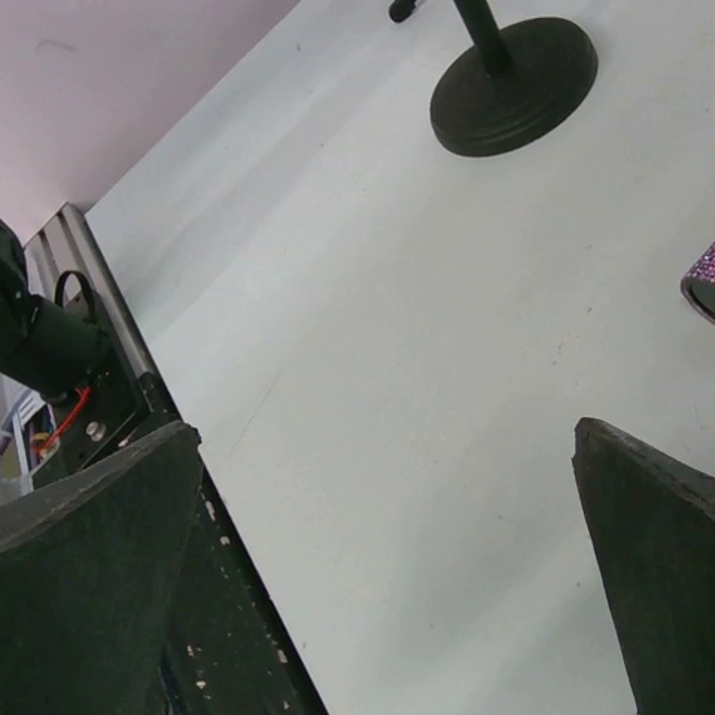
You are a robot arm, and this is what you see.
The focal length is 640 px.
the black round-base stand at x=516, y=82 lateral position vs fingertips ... right: 7.9 cm
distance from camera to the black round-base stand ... 39.3 cm
